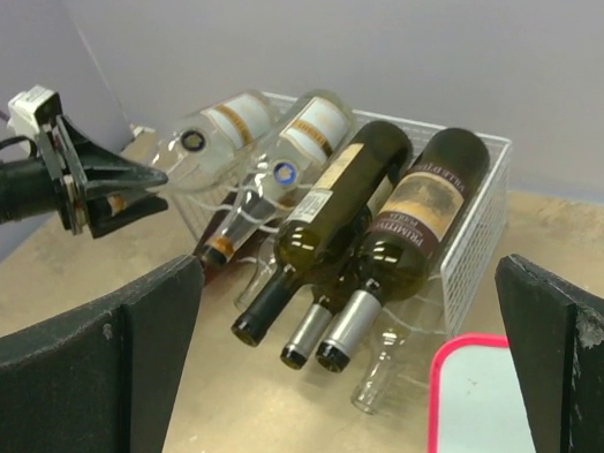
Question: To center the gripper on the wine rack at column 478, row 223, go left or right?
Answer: right

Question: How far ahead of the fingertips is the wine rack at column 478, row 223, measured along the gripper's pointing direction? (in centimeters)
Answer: 23.6

